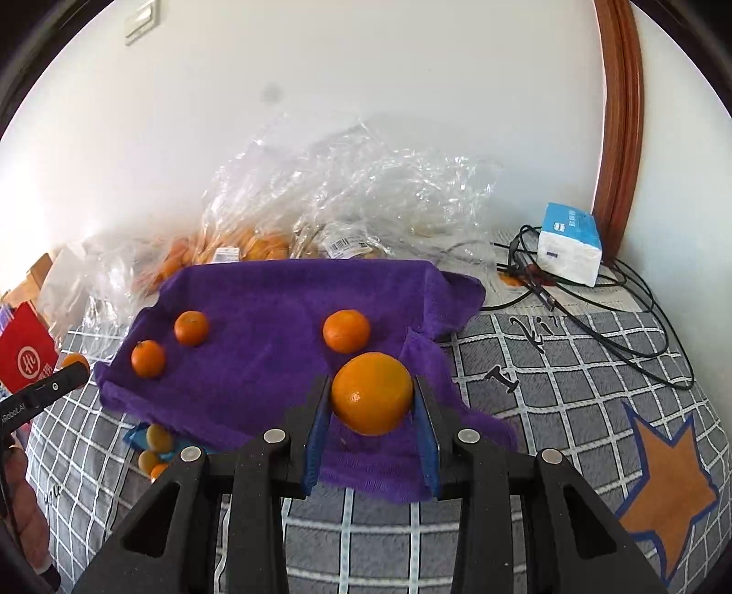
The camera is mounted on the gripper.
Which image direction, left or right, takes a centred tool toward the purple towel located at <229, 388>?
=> left
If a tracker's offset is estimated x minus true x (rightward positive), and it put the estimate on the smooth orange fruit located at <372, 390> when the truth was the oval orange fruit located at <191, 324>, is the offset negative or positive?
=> positive
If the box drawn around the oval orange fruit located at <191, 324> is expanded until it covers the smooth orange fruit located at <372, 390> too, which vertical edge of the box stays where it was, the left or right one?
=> left
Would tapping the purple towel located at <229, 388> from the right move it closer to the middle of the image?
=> no
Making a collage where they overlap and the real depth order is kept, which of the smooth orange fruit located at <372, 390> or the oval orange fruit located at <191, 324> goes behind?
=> the oval orange fruit
